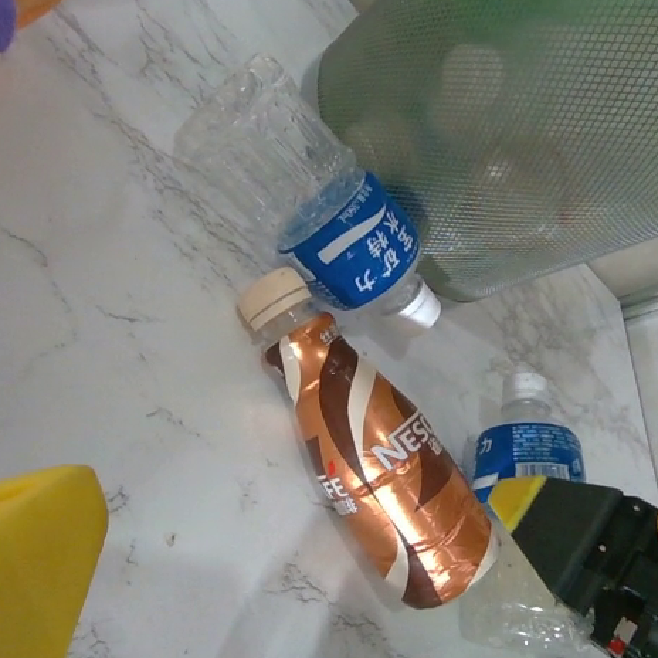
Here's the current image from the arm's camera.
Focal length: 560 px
which way does the Pocari bottle located at (x=257, y=142) move in the image to get to the brown bottle located at (x=386, y=472), up or down? -> down
The Pocari bottle located at (x=257, y=142) is where the brown bottle located at (x=386, y=472) has to end up. Which way does it move, left or right? -> left
Quick check: is the brown bottle located at (x=386, y=472) too wide for fingers that open to 11 cm? -> no
Based on the image, is the Pocari bottle located at (x=257, y=142) less than 4 cm across? -> no
